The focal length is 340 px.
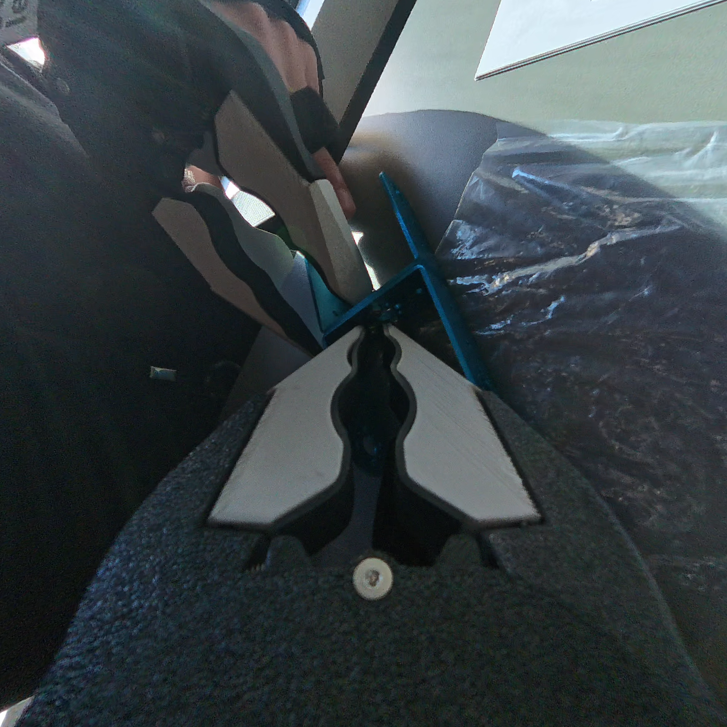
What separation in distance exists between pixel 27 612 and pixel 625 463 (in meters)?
0.301

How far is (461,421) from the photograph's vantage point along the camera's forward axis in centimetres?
8.5

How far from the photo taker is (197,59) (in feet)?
0.397

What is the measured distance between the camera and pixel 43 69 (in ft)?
0.467

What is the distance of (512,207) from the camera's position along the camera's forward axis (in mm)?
136

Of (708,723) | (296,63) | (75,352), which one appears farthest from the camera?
(75,352)

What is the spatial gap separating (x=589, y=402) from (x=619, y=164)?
0.276 feet

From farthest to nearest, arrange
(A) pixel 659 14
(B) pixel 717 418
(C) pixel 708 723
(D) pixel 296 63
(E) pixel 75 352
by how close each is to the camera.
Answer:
(E) pixel 75 352 > (D) pixel 296 63 > (A) pixel 659 14 > (B) pixel 717 418 > (C) pixel 708 723

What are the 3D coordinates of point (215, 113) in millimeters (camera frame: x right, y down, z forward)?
(-55, -94, 130)

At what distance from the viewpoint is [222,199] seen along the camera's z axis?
17.1 centimetres

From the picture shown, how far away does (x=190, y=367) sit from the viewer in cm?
24.2

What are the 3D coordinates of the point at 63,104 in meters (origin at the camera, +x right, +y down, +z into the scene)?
(-0.121, -0.105, 0.142)

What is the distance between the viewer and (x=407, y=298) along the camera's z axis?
0.145 m

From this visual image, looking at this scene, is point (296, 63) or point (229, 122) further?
point (296, 63)

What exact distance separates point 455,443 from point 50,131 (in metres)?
0.265

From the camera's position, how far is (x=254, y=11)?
14.7 centimetres

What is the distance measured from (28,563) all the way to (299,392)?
215 mm

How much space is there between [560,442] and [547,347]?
0.107ft

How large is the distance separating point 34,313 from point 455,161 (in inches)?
9.07

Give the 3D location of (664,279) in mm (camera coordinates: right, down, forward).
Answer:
(92, -26, 99)

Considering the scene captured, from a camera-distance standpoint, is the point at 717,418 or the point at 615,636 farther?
the point at 717,418

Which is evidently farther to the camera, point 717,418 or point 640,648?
point 717,418

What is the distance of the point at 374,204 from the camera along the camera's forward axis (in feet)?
0.626
